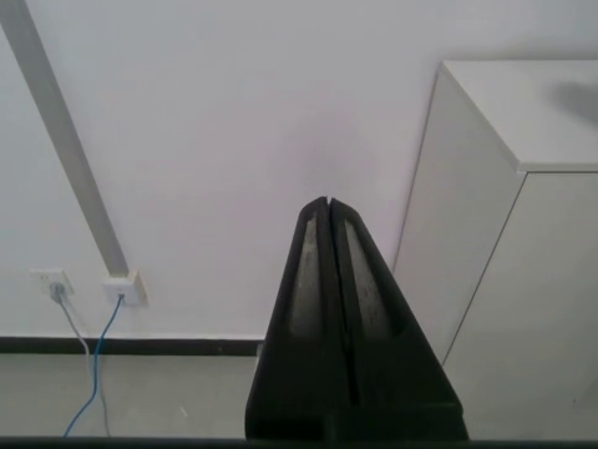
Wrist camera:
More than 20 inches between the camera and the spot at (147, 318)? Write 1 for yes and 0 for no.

1

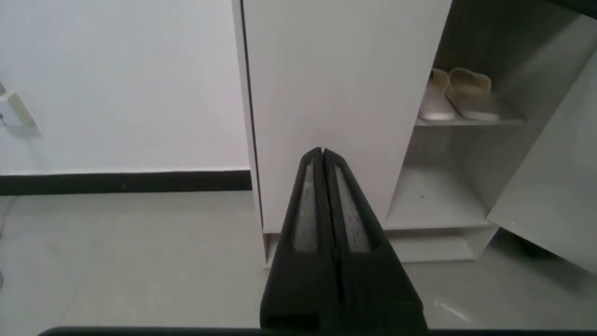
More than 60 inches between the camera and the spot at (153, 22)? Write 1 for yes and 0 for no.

0

